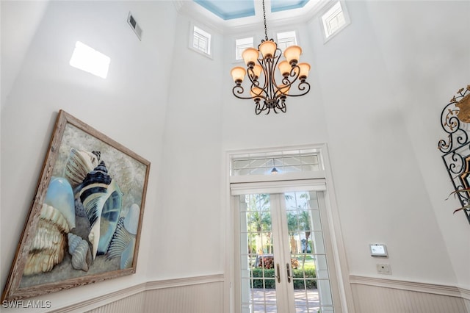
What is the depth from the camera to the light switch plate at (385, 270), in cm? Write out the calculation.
Opposite edges: (377, 269), (391, 269)
True size parallel to the image plane ≈ 17.7 cm
Size in pixels = 391 - 377 = 14 px
Focal length ≈ 200 px
Depth = focal length * true size / size in pixels = 200 * 17.7 / 14 = 252.9 cm
